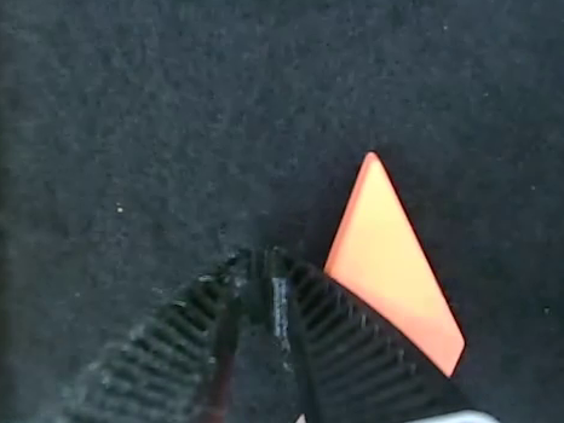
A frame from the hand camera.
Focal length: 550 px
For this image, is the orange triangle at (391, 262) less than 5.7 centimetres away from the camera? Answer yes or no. no
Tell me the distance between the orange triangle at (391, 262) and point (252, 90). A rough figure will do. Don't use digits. five centimetres
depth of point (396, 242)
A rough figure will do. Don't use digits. eleven centimetres
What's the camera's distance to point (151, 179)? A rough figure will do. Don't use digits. twelve centimetres
